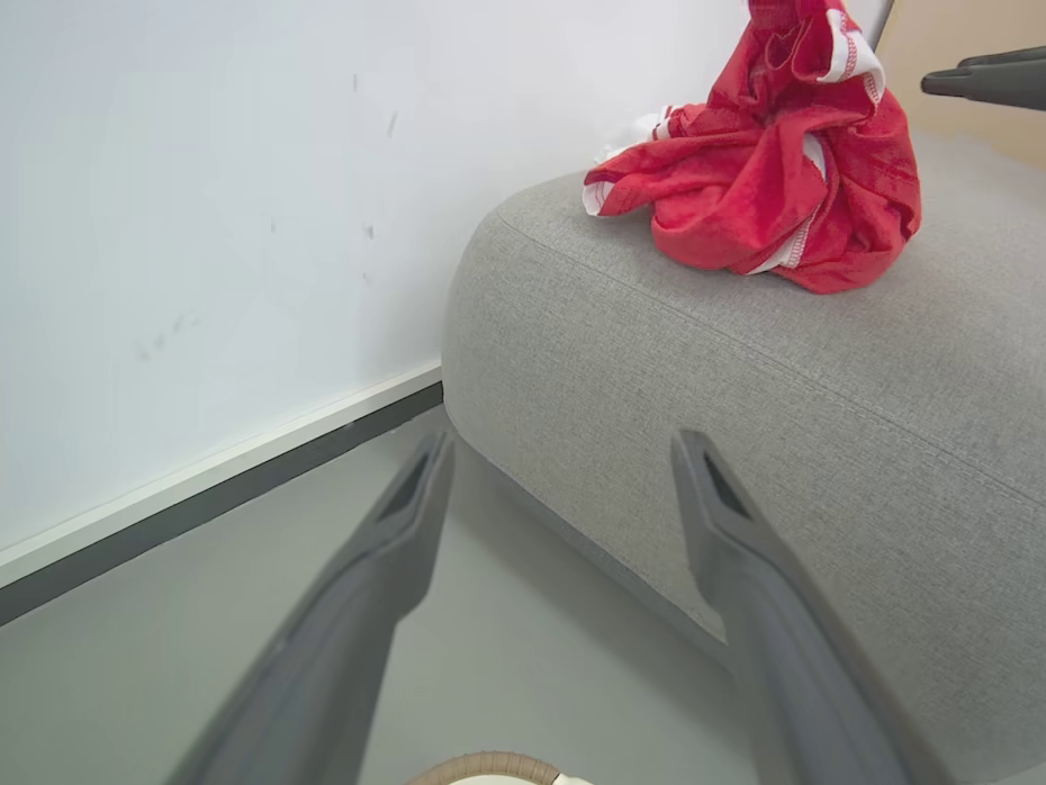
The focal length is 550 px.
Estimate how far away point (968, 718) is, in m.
0.31
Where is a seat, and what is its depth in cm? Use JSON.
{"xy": [850, 450], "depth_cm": 31.5}
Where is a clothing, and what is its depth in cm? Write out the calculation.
Position in the image: (773, 180)
Edge pixels: (708, 100), (887, 267)
Size in pixels = sqrt((887 - 708)^2 + (267 - 100)^2) = 245 px
Actual size: about 15.6 cm
Depth = focal length * actual size / size in pixels = 550 * 15.6 / 245 = 35.0 cm
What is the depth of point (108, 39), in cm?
31.2
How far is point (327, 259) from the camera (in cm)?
50.5
